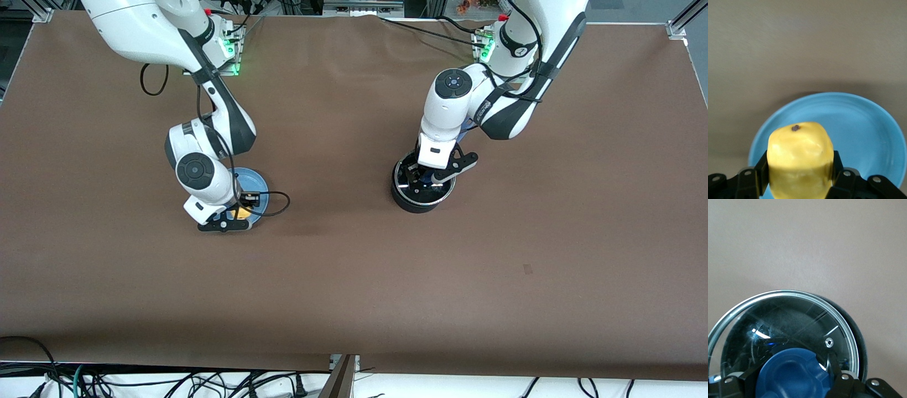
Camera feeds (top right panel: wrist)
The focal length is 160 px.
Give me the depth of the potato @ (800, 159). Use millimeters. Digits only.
121

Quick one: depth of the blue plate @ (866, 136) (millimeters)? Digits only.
207

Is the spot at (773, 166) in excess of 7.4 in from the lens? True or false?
False.

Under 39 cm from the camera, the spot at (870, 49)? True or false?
True.

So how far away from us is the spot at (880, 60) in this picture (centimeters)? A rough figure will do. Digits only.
20

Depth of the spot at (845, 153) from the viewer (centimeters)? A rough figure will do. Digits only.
21

